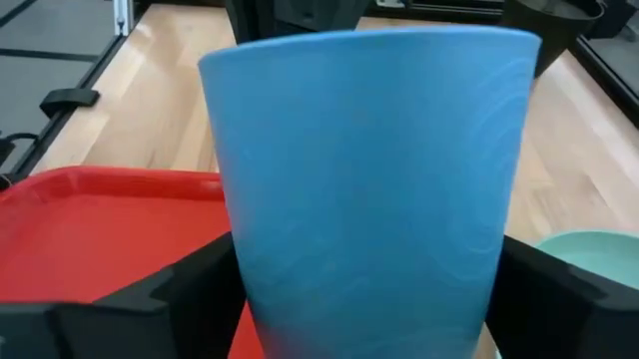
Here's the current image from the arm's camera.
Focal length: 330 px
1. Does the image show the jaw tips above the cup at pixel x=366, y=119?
No.
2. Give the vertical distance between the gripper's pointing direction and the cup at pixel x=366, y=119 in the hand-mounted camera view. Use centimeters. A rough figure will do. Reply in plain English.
Shift 5 cm up to line up.
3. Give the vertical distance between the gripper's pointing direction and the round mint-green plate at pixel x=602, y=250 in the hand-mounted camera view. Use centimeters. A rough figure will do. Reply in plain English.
Shift 9 cm down to line up.
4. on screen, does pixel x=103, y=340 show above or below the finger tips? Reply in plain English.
In the shot, pixel x=103, y=340 is below the finger tips.
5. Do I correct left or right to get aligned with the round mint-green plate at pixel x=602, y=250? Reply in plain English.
I'd say right.
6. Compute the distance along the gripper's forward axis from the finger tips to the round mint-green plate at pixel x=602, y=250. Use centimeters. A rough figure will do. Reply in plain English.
14 cm.
